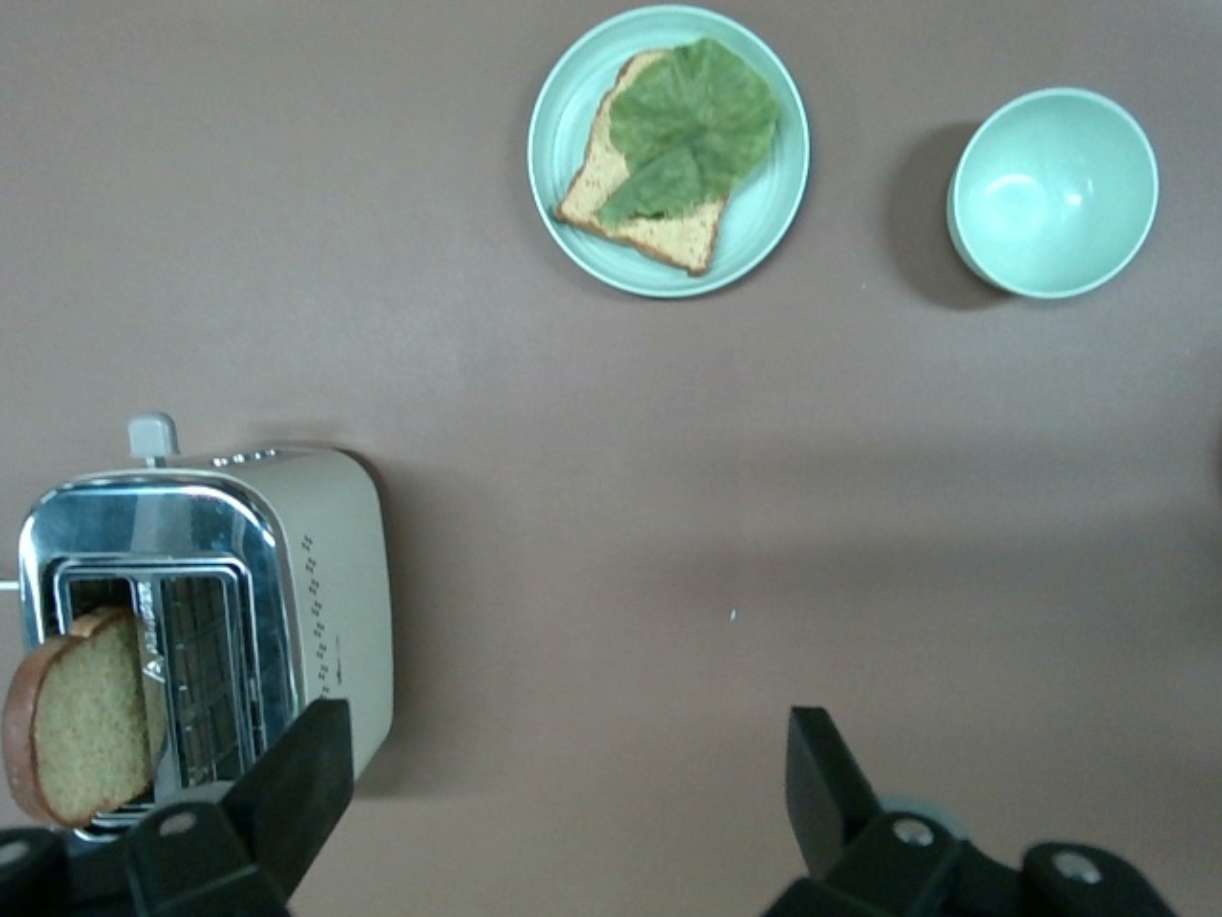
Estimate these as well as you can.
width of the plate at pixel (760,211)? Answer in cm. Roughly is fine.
20 centimetres, roughly.

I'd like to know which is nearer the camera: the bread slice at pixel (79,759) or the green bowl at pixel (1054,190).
The bread slice, by the look of it.

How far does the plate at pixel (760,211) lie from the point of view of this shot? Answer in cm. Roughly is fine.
The depth is 53 centimetres.

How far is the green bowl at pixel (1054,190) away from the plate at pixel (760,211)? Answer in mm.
~210 millimetres

